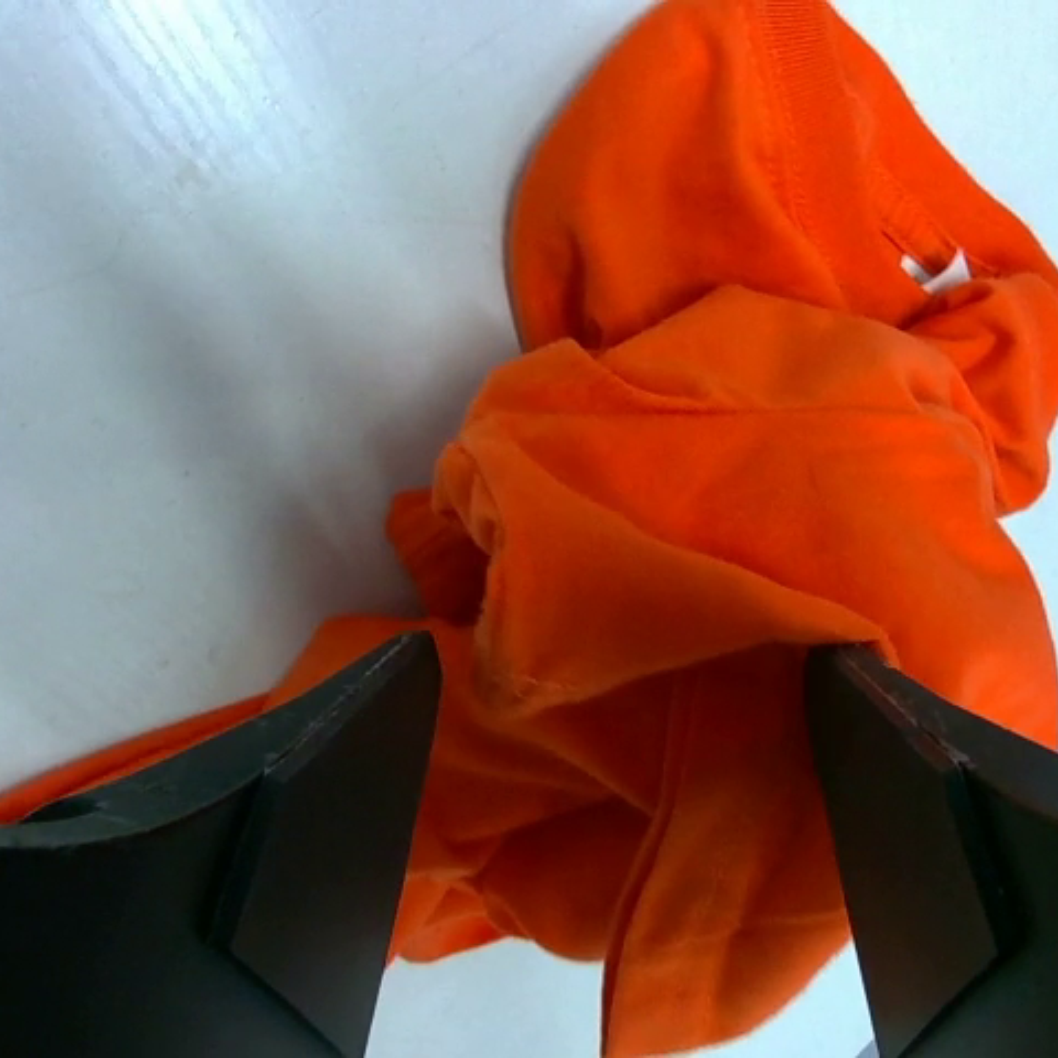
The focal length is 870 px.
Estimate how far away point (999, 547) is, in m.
0.159
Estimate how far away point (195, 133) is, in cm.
14.4
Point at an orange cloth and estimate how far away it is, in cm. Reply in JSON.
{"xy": [759, 450], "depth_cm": 15.1}
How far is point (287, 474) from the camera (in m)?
0.178
